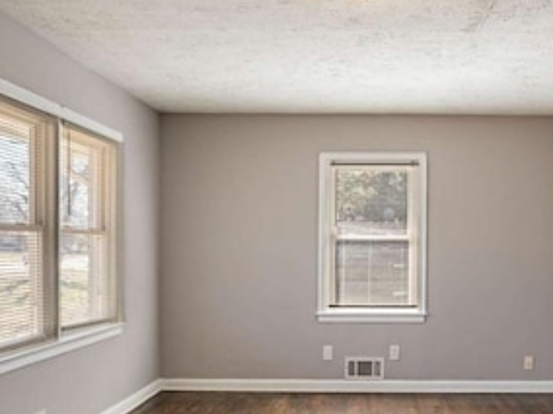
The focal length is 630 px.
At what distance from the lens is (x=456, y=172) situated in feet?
18.1

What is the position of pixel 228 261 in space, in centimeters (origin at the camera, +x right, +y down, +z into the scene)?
(-40, 49, 571)

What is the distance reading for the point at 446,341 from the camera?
544 cm

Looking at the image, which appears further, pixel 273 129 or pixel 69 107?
pixel 273 129

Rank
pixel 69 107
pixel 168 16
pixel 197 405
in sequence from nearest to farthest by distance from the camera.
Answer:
pixel 168 16
pixel 69 107
pixel 197 405

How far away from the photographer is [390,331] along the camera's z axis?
5508 mm

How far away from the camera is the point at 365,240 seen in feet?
18.6

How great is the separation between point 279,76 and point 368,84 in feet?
2.17

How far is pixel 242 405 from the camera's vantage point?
5.13 meters

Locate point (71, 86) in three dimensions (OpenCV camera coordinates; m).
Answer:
(-1.27, -0.75, 4.18)

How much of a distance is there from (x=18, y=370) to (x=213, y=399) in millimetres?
2119

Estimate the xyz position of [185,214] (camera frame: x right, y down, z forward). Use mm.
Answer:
(-784, 77, 5777)

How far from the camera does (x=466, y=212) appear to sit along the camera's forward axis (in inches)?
216

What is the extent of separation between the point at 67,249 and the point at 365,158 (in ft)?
8.61

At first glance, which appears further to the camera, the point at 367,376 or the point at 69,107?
the point at 367,376

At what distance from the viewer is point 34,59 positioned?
12.3 ft

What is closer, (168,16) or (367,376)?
(168,16)

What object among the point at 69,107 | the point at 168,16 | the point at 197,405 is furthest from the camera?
the point at 197,405

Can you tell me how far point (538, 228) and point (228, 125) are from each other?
2.92m

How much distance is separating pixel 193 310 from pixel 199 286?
0.21 meters

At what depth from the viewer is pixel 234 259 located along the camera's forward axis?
18.7ft

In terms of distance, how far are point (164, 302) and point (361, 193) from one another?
2.01 metres

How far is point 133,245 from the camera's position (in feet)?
17.1
